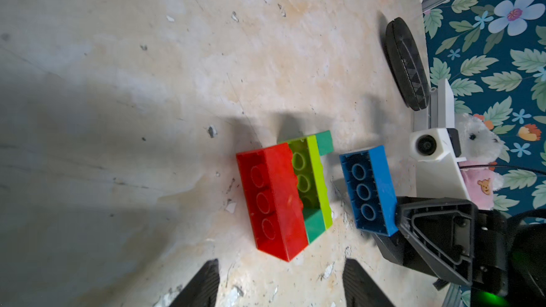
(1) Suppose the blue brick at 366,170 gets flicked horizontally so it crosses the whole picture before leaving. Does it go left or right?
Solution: Left.
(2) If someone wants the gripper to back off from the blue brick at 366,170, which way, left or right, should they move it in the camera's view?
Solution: Left.
